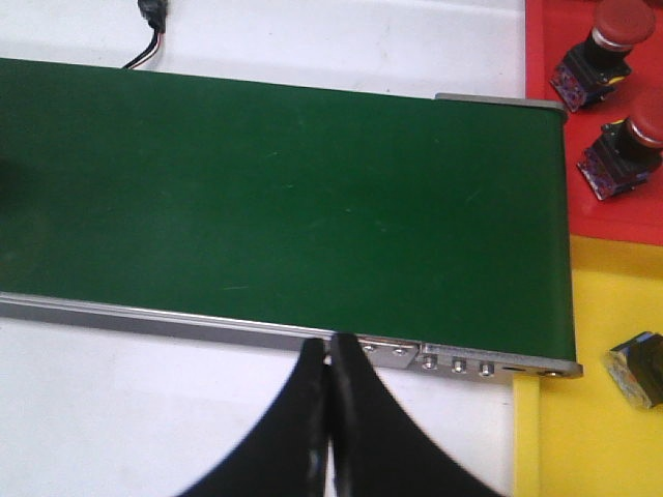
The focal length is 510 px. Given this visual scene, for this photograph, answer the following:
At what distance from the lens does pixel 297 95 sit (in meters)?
0.311

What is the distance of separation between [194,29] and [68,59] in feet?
0.336

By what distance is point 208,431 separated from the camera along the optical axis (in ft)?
1.002

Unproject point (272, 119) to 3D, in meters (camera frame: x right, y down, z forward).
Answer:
(-0.033, -0.070, 0.305)

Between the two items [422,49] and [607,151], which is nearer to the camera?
[607,151]

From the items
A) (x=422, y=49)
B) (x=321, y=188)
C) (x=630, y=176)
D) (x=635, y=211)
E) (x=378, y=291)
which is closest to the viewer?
(x=378, y=291)

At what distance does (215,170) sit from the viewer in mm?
293

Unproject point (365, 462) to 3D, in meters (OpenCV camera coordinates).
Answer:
(0.005, 0.030, 0.068)

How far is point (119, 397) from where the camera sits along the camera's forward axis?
31.3cm

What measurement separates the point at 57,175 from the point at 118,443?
160 mm

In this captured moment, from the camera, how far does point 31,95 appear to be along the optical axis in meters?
0.313

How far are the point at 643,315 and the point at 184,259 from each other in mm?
283

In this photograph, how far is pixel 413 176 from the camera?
0.951 feet

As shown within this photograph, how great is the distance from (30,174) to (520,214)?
27.6cm

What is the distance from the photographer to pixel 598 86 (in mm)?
353

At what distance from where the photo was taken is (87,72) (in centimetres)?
31.9

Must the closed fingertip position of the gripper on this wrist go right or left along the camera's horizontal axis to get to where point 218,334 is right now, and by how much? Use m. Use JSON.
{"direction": "left", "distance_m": 0.066}

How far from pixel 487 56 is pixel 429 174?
0.174 m

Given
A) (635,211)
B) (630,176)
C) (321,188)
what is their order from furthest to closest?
(635,211) → (630,176) → (321,188)

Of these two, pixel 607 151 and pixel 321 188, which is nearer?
pixel 321 188

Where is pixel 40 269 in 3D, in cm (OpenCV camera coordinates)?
(-15.1, 1.8, 27.2)

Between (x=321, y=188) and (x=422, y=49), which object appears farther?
(x=422, y=49)

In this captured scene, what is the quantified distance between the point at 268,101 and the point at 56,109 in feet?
0.418

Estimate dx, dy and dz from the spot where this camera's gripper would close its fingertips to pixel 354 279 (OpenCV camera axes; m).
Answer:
(0.011, -0.010, 0.152)

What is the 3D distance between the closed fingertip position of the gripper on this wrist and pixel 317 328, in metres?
0.143

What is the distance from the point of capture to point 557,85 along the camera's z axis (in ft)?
1.262

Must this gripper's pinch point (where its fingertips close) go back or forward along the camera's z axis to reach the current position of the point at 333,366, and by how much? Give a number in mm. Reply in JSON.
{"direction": "back", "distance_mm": 19}
